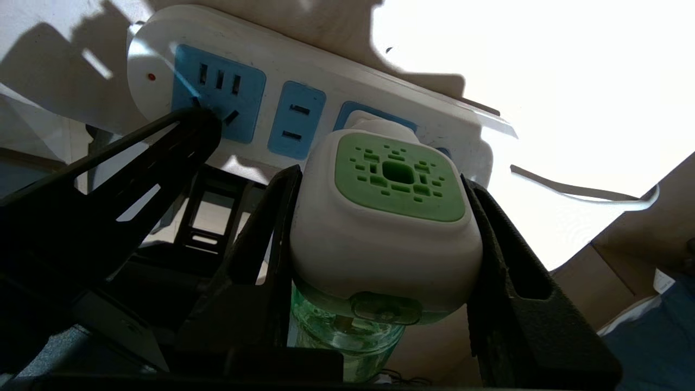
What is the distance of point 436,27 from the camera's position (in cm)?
16.5

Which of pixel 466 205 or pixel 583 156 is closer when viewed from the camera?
pixel 466 205

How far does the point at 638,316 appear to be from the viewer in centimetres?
104.6

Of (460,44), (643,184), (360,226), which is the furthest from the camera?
(643,184)

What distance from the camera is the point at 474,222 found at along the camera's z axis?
0.09m

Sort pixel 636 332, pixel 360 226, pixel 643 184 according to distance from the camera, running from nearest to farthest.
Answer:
pixel 360 226
pixel 643 184
pixel 636 332

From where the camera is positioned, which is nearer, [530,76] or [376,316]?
[376,316]

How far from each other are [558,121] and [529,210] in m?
0.06

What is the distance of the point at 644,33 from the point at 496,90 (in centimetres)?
7.0

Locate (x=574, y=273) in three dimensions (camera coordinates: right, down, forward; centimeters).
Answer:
(86.1, 30.9, 133.4)

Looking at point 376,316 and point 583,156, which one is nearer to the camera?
point 376,316

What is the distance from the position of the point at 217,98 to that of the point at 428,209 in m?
0.13

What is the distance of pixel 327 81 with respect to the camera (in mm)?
166

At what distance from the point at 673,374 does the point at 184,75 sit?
1.38 meters

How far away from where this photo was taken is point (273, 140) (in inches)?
7.38

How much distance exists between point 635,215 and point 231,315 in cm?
155.4

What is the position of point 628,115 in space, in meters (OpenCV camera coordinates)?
(0.155, -0.043, 0.193)

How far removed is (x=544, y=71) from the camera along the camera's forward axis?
0.583 ft

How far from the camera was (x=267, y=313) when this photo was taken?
0.07 metres

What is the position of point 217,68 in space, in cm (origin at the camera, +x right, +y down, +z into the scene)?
(-6.2, -5.9, 16.5)

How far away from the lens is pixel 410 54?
0.562ft

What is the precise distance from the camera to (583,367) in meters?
0.06
